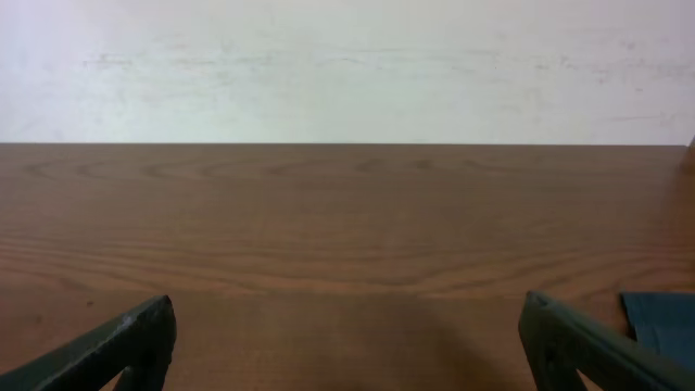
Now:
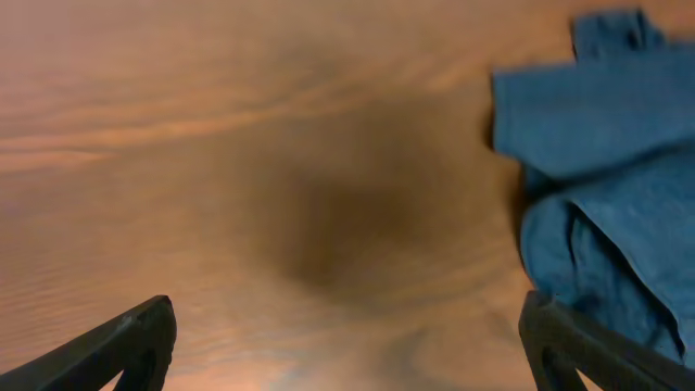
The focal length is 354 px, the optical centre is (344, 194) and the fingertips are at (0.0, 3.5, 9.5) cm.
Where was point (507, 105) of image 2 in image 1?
[645, 321]
